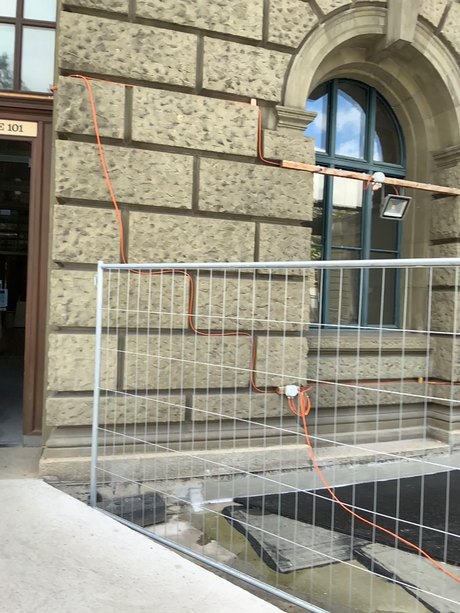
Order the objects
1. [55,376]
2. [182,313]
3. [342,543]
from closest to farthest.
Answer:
[342,543], [55,376], [182,313]

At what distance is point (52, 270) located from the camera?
406cm

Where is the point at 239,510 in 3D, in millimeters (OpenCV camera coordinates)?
(70, 1668, 4152)

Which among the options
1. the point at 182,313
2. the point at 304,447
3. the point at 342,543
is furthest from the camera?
the point at 304,447

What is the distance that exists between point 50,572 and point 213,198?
9.77ft

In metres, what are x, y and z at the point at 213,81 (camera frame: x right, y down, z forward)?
(-0.15, -1.91, 4.38)

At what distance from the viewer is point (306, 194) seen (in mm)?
4688

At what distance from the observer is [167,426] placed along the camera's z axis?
429 cm

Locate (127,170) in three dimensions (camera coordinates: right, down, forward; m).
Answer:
(-0.85, -1.10, 4.16)

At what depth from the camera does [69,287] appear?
404 centimetres

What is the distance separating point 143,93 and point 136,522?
338 cm

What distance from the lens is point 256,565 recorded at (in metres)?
3.38

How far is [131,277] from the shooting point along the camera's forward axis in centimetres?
416

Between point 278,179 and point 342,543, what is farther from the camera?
point 278,179

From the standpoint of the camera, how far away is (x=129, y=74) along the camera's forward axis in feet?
13.6

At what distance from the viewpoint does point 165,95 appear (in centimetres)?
425

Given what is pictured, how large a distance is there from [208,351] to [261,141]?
1.91 metres

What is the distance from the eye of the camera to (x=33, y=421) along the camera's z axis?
442 cm

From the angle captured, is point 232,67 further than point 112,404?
Yes

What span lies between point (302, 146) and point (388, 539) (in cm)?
335

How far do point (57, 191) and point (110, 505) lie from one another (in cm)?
247

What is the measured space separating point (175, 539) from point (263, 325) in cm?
187

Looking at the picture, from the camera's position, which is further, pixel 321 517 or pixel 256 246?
pixel 256 246
